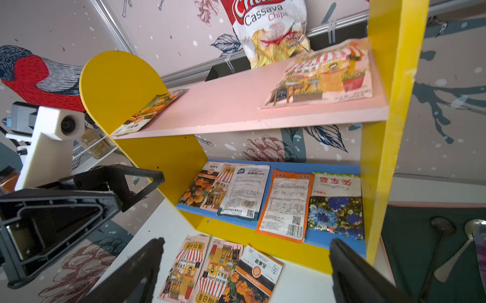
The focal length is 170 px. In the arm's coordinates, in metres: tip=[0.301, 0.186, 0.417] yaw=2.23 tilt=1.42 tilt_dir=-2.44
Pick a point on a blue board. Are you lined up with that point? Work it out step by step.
Blue board: at (318, 238)
Going straight down, the gripper lands: below the image
Gap right in the image ≈ 0.069 m
Gap up in the image ≈ 0.126 m
Image right, in the arm's axes = (cos(yaw), sin(yaw)) = (cos(2.23), sin(2.23)) = (-0.612, 0.790)
Image up, in the arm's axes = (-sin(yaw), cos(yaw)) = (-0.790, -0.612)
Move = gap right * image right + gap up * image up = 0.069 * (-0.612, 0.790) + 0.126 * (-0.790, -0.612) = (-0.142, -0.023) m
New position = tip + move = (0.301, 0.186) + (-0.142, -0.023) = (0.159, 0.163) m
Length of the move = sqrt((-0.142)^2 + (-0.023)^2) = 0.144 m
Lined up (within 0.02 m)? 0.144 >= 0.02, so no
